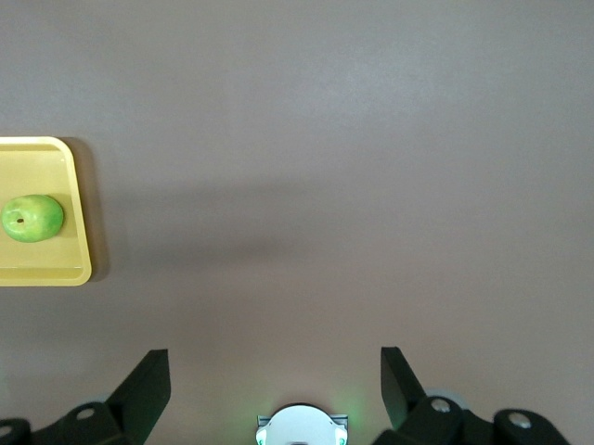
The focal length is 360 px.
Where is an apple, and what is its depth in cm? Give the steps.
Pixel: (32, 217)
Opposite edges: (32, 195), (32, 242)
Size in the image = 242 − 195 = 47 px
Physical size ≈ 7.8 cm
Distance from the camera = focal length × physical size / size in the image = 360 × 7.8 / 47 = 59.7 cm
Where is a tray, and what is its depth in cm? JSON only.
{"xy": [46, 271], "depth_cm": 65.9}
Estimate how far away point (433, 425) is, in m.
0.096
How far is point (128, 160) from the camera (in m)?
0.614
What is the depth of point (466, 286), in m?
0.654
